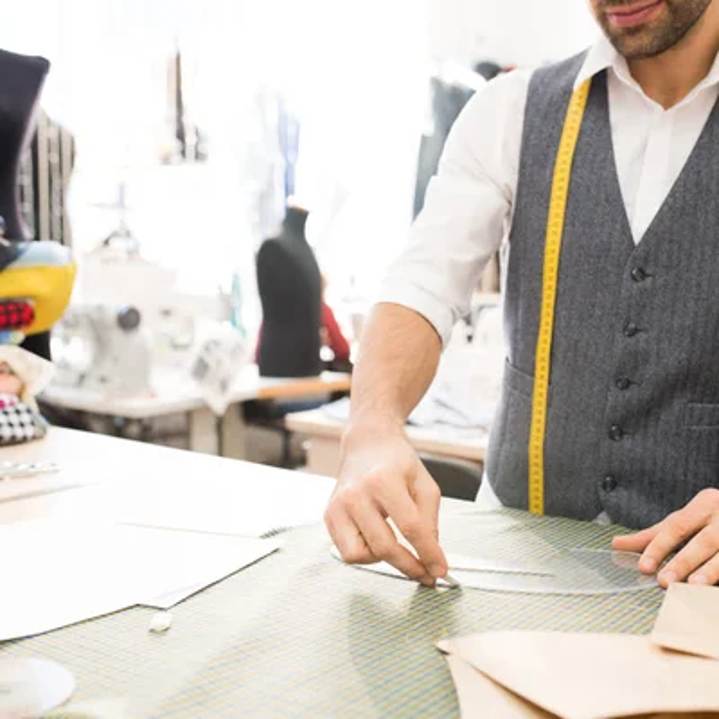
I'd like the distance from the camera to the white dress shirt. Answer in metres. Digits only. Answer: 1.71
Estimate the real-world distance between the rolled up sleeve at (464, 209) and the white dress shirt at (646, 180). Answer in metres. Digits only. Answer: 0.22
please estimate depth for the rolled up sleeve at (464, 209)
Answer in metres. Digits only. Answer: 1.75
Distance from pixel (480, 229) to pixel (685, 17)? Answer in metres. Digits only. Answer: 0.34
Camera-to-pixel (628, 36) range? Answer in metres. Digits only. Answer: 1.65
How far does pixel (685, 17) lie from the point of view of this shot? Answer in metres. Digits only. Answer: 1.66
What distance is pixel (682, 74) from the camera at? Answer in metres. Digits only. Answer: 1.73
